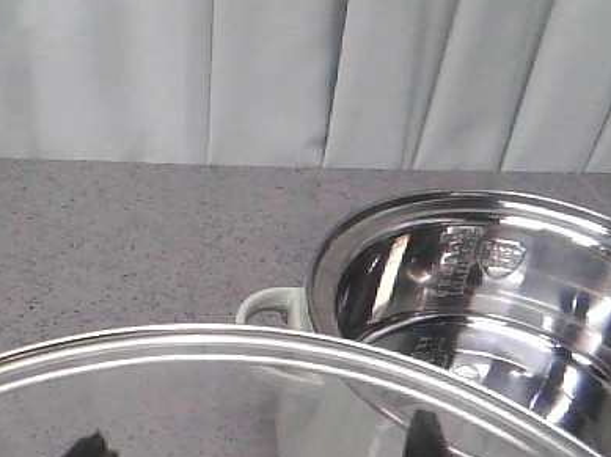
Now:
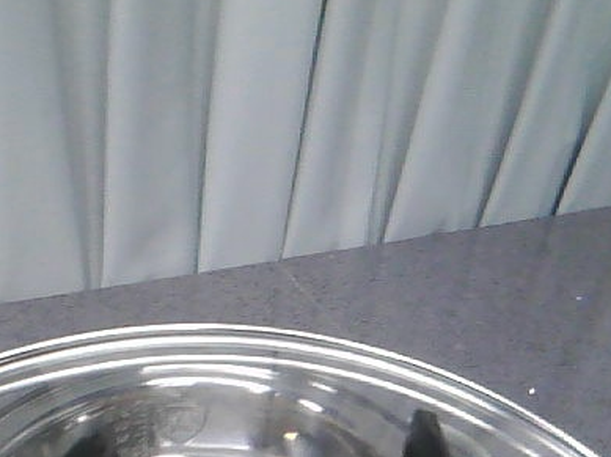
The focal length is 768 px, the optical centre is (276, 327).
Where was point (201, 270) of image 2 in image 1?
[505, 169]
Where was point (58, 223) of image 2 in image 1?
[394, 103]
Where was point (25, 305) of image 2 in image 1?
[349, 172]
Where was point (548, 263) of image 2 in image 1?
out of view
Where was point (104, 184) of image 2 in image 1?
[440, 72]
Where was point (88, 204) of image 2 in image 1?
[422, 90]
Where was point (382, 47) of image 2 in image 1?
out of view
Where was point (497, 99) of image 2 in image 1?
out of view
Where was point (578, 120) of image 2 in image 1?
out of view
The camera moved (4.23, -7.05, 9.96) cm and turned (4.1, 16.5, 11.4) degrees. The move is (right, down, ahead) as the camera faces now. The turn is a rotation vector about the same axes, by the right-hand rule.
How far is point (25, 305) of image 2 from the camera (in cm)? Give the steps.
In image 1: (349, 172)
Lens distortion: small
With the camera's turn undone = (349, 172) rotated by (-4.1, -16.5, -11.4) degrees = (100, 237)
Disparity in x = 100 - 25 = 75 px
Pixels from centre = 100 - 276 = -176 px
Depth = (focal length * move right - pixels from centre * move ahead) / disparity = (768 * 4.23 - (-176) * 9.96) / 75 = (3248.64 - (-1752.96)) / 75 = 5001.6 / 75 = 66.7 cm
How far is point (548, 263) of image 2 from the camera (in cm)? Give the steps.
In image 1: out of view, so can't triangulate
Depth by eye ≈ 85.3 cm
